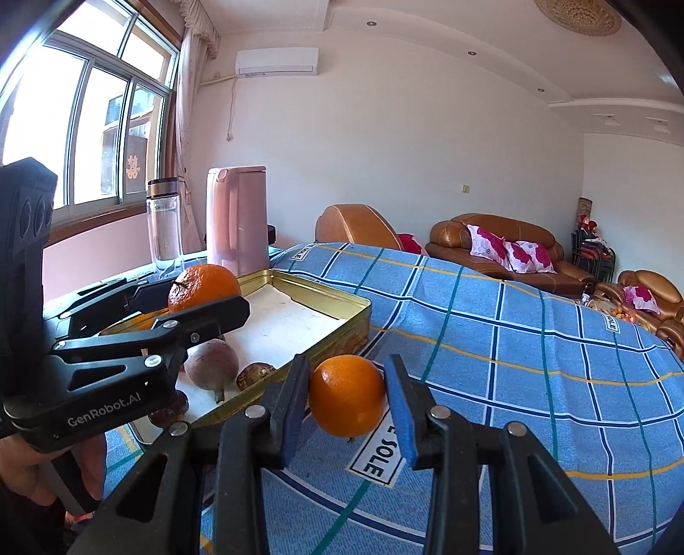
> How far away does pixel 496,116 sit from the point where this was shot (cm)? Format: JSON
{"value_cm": 223.5}
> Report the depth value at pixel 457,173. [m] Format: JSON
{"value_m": 2.485}
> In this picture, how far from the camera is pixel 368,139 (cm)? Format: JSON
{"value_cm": 225.7}
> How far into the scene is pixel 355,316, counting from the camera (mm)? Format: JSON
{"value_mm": 276}
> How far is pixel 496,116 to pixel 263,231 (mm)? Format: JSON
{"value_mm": 3321}
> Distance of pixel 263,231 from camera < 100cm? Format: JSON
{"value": true}
